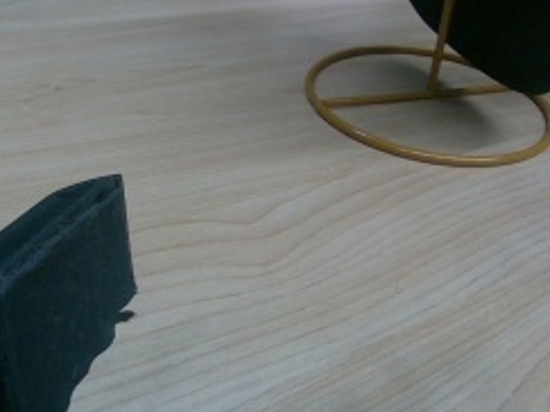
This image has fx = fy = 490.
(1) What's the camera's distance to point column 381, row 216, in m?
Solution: 0.219
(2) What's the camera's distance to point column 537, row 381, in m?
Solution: 0.156
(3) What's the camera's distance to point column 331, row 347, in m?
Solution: 0.165
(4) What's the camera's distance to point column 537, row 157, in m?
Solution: 0.264
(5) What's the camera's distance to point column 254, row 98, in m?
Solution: 0.302
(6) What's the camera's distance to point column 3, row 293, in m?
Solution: 0.063
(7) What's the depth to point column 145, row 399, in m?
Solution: 0.149
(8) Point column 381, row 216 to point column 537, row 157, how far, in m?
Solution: 0.113
